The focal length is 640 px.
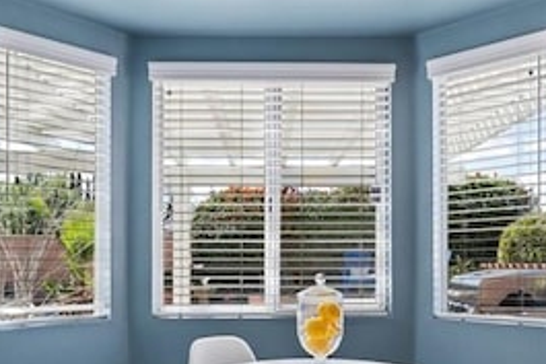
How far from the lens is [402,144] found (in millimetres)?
3358

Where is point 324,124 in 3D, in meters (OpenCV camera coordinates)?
(0.26, -0.28, 3.36)

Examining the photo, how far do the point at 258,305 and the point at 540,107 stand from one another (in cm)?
161

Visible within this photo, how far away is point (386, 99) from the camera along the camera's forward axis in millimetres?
3384

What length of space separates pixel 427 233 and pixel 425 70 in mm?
815

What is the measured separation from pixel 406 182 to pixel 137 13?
1.55m

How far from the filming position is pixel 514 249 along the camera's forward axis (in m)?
2.96

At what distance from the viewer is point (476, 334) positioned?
9.82 feet

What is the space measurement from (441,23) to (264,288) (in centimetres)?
157

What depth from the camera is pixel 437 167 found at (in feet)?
10.6

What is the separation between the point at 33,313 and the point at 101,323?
13.3 inches

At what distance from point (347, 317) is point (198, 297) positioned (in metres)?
0.76

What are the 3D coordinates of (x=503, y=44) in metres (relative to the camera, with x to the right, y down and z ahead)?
(1.05, -0.61, 3.04)

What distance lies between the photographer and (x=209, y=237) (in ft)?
10.7

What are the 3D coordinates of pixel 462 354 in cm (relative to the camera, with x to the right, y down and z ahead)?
(91, 84, 303)

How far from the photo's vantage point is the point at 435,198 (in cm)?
324

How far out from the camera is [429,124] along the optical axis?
3.30 metres

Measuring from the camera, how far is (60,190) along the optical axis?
301cm
